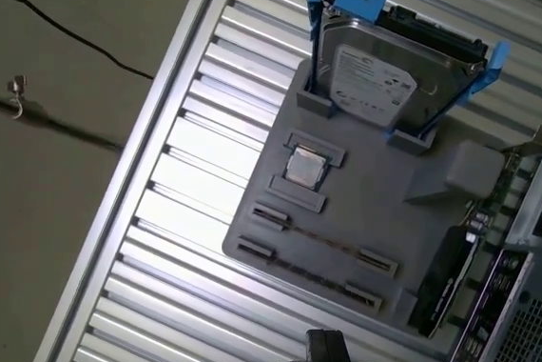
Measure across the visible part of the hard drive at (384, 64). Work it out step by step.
True size ≈ 9.8 cm
Endpoints: (320, 37), (458, 96)
Size in pixels = √((458 − 320)² + (96 − 37)²) = 150 px
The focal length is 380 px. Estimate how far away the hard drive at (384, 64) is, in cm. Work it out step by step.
Depth = focal length × true size ÷ size in pixels = 380 × 9.8 ÷ 150 = 24.8 cm
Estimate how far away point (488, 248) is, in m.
0.366
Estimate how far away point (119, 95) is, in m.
1.114
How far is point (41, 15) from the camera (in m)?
1.142
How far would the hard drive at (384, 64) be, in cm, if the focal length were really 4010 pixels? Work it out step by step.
Depth = focal length × true size ÷ size in pixels = 4010 × 9.8 ÷ 150 = 262.0 cm
